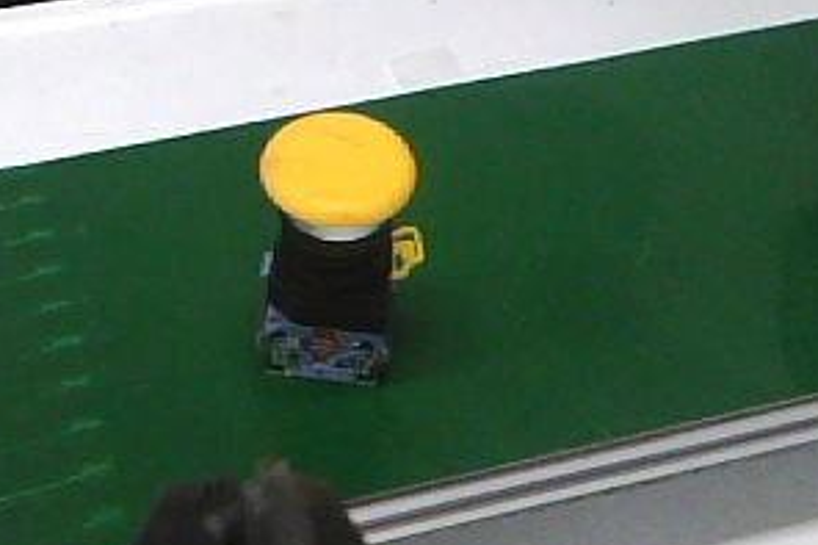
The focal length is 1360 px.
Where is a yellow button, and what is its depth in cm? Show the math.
Location: (338, 170)
Edge pixels: (261, 168), (415, 168)
Apparent size = 415 - 261 = 154 px
Real size: about 3.7 cm
Depth = focal length * real size / apparent size = 1360 * 3.7 / 154 = 32.7 cm
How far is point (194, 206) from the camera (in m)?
0.42
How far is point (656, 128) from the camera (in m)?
0.45
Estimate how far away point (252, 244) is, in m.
0.41
